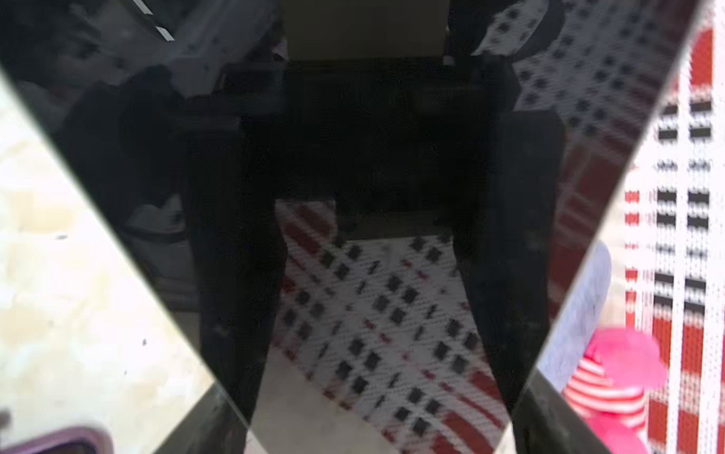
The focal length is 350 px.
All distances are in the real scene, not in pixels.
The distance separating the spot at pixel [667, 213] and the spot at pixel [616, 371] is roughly 28.1 cm.
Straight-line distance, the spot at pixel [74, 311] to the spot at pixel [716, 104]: 62.9 cm.
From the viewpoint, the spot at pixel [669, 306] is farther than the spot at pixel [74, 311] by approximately 34.1 cm.
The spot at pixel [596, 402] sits 33.3 cm from the camera.
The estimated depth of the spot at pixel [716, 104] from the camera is 40.6 cm.
